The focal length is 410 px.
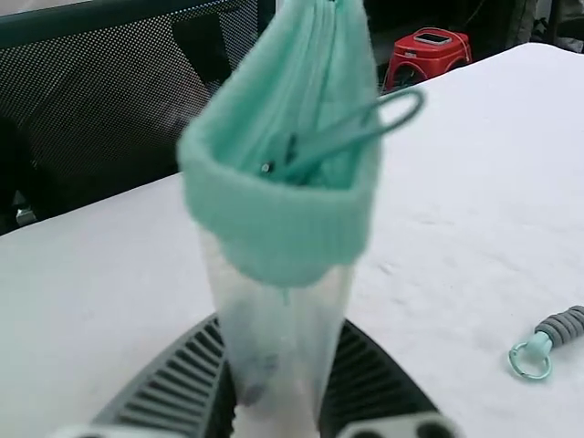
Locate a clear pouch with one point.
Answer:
[278, 210]

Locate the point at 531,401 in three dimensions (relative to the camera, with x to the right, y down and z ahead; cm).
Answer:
(13.0, 9.8, 22.4)

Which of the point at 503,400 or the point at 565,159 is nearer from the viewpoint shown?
the point at 503,400

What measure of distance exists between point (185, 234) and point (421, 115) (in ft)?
1.076

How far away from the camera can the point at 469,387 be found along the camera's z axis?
0.777ft

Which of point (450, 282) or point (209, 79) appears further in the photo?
point (209, 79)

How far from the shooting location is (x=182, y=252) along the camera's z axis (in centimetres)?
38.2

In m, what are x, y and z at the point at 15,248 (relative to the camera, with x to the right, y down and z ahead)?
(-0.290, 0.029, 0.432)

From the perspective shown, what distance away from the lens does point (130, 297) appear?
346 mm

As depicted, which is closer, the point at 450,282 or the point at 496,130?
the point at 450,282

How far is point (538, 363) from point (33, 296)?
1.295 feet

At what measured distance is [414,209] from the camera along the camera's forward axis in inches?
14.73

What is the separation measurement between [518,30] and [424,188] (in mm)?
1687

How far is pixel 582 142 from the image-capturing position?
1.344 ft

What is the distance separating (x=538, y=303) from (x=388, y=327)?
9.9 cm

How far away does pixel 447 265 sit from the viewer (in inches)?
12.37

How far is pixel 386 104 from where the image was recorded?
0.557 meters

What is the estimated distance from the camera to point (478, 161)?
0.417 m
